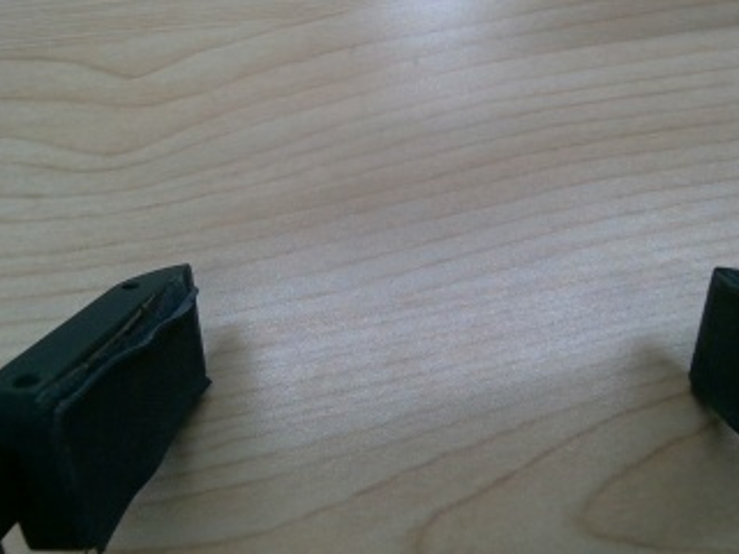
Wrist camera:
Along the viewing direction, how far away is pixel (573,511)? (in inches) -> It's about 3.3 in away.
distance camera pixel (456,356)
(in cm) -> 9.8 cm.
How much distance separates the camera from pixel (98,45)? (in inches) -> Estimated at 5.4 in.
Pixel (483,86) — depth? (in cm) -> I'd say 12.6 cm.
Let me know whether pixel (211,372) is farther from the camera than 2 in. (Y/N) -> Y
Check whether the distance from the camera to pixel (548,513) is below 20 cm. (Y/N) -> Y
